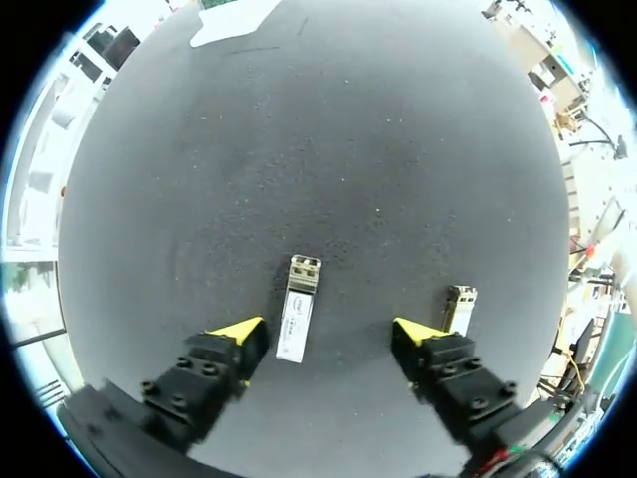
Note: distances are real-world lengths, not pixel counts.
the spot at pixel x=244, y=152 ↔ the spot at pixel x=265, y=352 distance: 118 millimetres
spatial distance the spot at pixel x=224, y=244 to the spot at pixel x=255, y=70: 134 millimetres
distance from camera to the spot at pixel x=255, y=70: 113 millimetres
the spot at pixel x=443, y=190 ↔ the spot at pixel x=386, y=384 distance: 127 millimetres
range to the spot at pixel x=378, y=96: 114 millimetres
